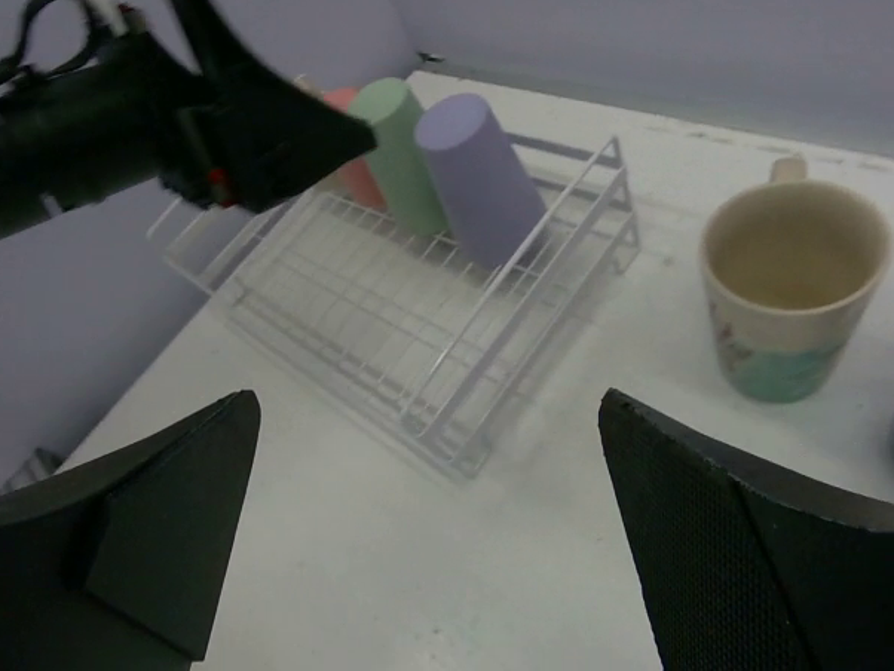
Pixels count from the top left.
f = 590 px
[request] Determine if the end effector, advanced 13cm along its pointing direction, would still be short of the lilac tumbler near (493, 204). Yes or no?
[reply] Yes
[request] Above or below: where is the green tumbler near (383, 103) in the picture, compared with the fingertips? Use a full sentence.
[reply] The green tumbler near (383, 103) appears above the fingertips in the picture.
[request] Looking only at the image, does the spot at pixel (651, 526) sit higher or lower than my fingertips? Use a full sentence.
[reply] The spot at pixel (651, 526) is lower in the image.
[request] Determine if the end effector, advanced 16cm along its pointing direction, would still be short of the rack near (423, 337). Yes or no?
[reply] Yes
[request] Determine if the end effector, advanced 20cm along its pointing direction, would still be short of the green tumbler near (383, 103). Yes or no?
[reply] Yes
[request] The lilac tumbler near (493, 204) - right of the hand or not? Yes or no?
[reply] Yes
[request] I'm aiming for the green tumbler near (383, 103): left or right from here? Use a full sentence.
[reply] To bring the tool in line with the green tumbler near (383, 103), nudge it left.
